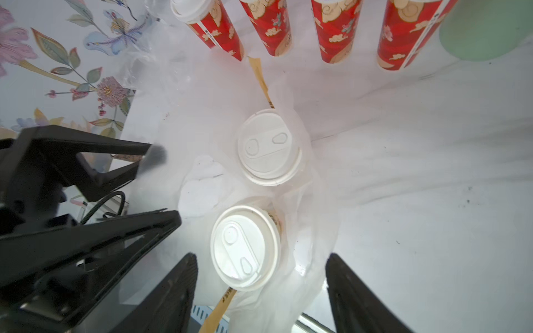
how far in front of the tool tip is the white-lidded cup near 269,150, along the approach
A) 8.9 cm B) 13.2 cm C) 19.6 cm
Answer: B)
